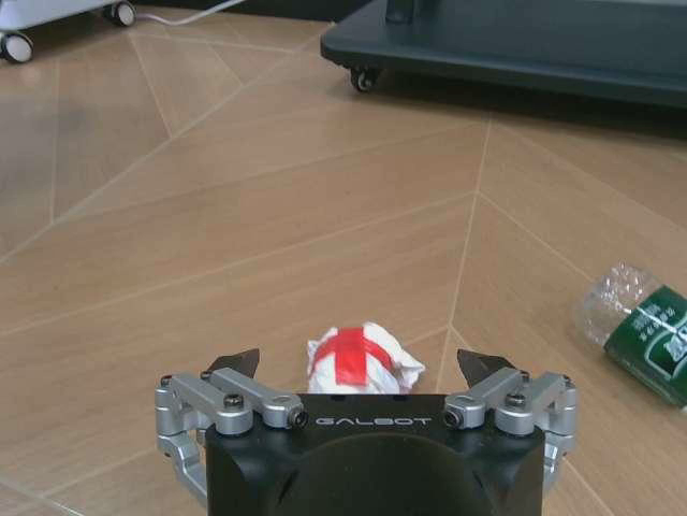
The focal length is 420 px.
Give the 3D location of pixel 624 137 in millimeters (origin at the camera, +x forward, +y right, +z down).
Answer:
(547, 375, -163)

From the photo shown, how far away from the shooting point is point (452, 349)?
30.1cm

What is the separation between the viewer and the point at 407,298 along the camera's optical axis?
0.338 metres

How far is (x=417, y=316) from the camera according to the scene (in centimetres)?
32.4

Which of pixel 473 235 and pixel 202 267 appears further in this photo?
pixel 473 235

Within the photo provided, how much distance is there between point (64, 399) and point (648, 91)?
0.639 metres

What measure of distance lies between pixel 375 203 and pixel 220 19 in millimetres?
818

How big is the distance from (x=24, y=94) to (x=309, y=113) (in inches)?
18.44

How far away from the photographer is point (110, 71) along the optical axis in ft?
2.416

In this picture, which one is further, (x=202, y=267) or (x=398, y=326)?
(x=202, y=267)

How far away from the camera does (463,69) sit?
0.532 metres

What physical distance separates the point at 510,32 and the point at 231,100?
42.2 cm

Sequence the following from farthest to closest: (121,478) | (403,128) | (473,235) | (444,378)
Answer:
1. (403,128)
2. (473,235)
3. (444,378)
4. (121,478)

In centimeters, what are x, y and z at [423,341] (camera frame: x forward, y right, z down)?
(30.7, 6.2, 5.8)

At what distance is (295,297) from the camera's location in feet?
1.113

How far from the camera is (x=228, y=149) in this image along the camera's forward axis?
52.0 centimetres

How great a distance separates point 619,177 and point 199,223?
466 millimetres

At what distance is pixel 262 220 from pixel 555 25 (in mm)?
562

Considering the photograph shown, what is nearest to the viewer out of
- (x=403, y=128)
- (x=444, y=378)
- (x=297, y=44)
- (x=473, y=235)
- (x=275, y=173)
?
(x=444, y=378)

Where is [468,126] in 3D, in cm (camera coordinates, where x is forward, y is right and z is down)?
(56.7, 17.6, -18.3)

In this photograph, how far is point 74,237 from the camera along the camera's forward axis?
0.396 metres

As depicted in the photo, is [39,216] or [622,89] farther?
[622,89]

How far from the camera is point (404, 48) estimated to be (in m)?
0.554
